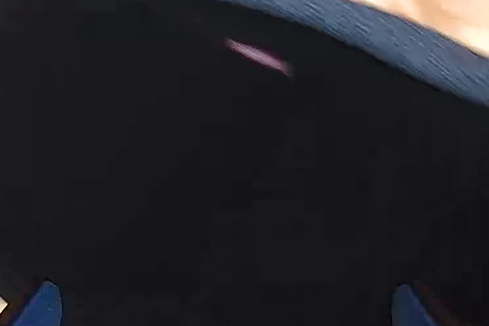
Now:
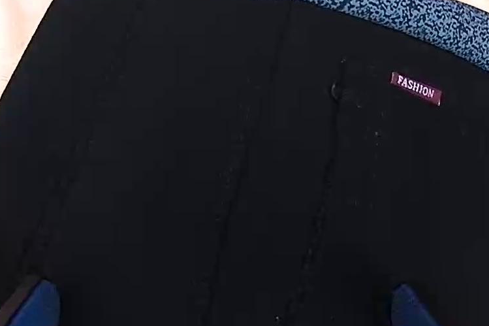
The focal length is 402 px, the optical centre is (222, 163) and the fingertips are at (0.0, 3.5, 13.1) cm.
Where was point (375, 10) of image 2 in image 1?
[271, 5]
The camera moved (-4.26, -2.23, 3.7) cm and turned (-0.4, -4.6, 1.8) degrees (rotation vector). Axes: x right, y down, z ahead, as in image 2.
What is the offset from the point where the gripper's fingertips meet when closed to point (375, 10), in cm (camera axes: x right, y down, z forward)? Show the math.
Same point in image 1: (271, 5)
Lens distortion: too large to triangulate
Depth by eye ~ 17.7 cm
Right of the camera ~ 7.5 cm
Down from the camera ~ -7.5 cm
Offset = (right, down, depth) - fingertips = (7.5, -7.5, 17.7) - (0.0, 3.5, 13.1) = (7.5, -11.0, 4.6) cm
Would closing now pinch that exact spot? no
